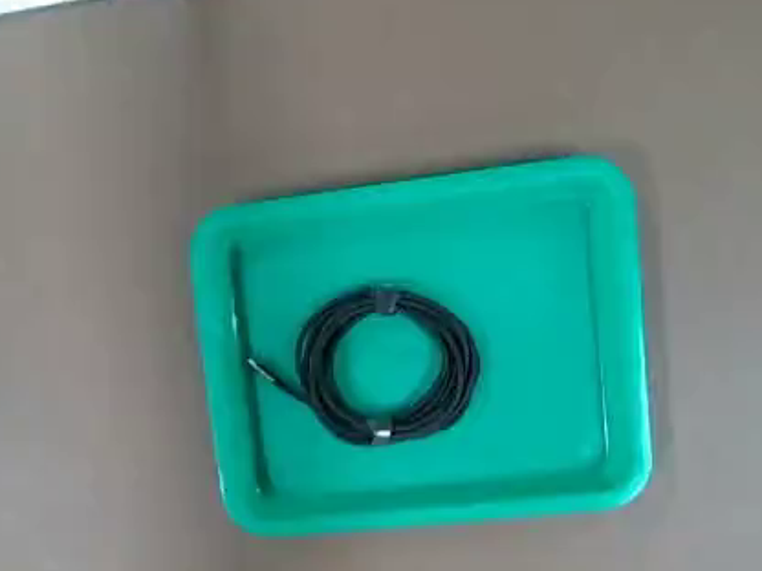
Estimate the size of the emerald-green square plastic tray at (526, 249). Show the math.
Physical size ≈ 33.4 cm
Edge pixels: (205, 372), (641, 327)
Size in pixels = √((641 − 205)² + (372 − 327)²) = 438 px
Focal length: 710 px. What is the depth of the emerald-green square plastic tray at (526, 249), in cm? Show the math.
Depth = focal length × physical size ÷ size in pixels = 710 × 33.4 ÷ 438 = 54.1 cm
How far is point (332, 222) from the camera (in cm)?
55.7
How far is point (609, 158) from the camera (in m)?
0.533
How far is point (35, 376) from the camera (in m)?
0.617
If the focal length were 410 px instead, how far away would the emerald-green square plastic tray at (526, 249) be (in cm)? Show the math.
Depth = focal length × physical size ÷ size in pixels = 410 × 33.4 ÷ 438 = 31.3 cm
